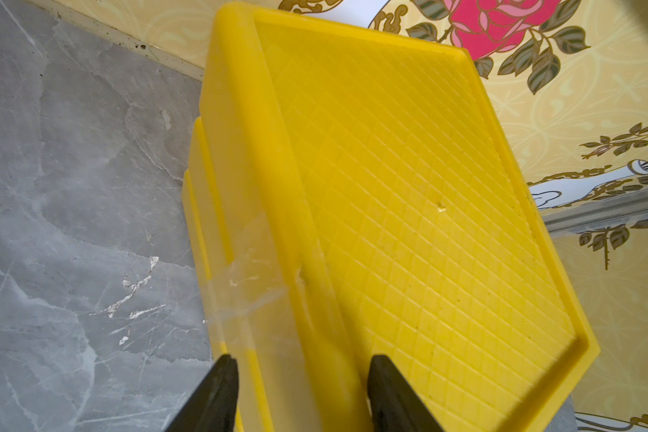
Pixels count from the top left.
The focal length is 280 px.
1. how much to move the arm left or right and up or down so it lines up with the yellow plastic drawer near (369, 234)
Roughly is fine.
3 cm right and 3 cm up.
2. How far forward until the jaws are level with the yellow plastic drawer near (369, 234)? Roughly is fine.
Approximately 4 cm.
